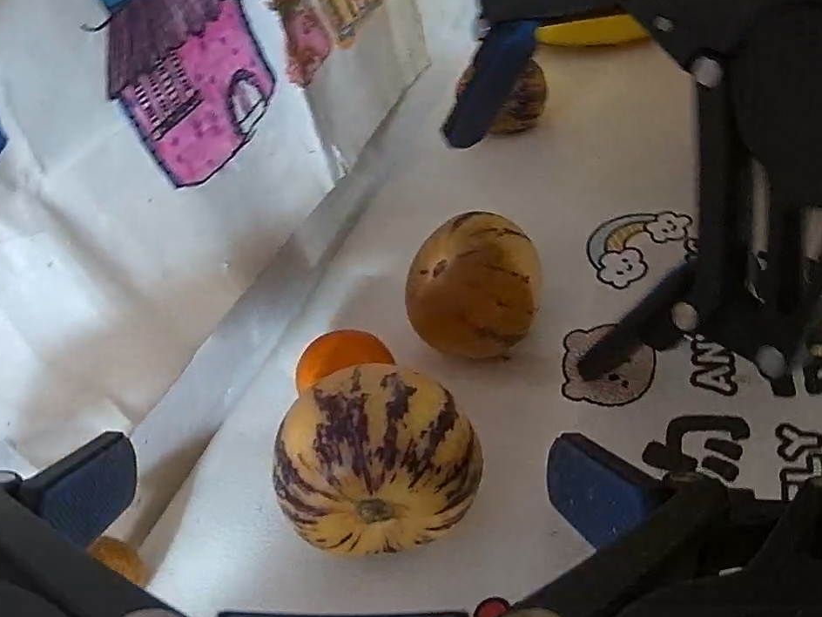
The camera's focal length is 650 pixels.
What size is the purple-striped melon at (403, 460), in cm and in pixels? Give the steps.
Actual size ≈ 5.0 cm
Endpoints: (274, 460), (481, 460)
Apparent size = 481 - 274 = 207 px
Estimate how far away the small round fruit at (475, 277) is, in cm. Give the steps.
Actual size ≈ 4.7 cm
Endpoints: (461, 355), (487, 212)
Apparent size = √((487 - 461)² + (355 - 212)²) = 145 px
Depth = focal length · actual size / apparent size = 650 · 4.7 / 145 = 21.1 cm
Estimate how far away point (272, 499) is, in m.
0.190
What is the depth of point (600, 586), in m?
0.063
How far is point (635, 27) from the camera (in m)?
0.404
